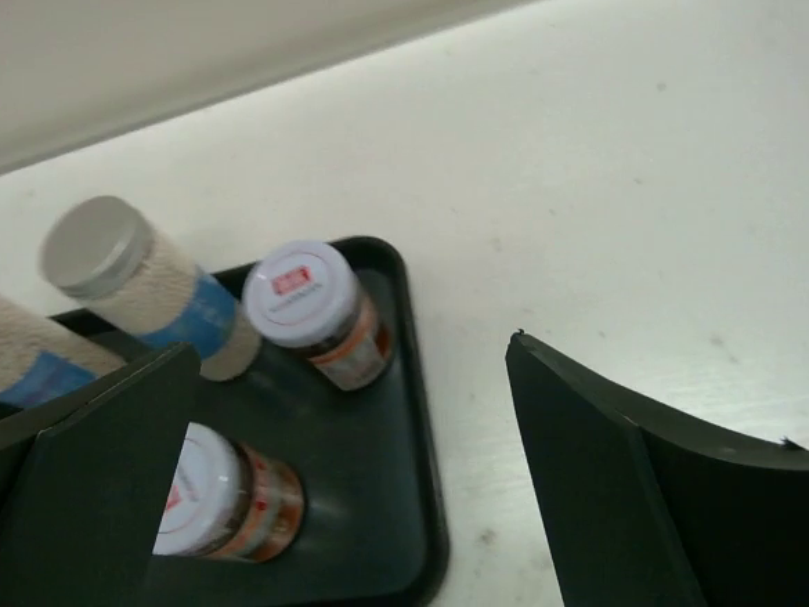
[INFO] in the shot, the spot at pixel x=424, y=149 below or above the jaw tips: Above.
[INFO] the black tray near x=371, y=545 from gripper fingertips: 20.8 cm.
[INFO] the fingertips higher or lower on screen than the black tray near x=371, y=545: Higher.
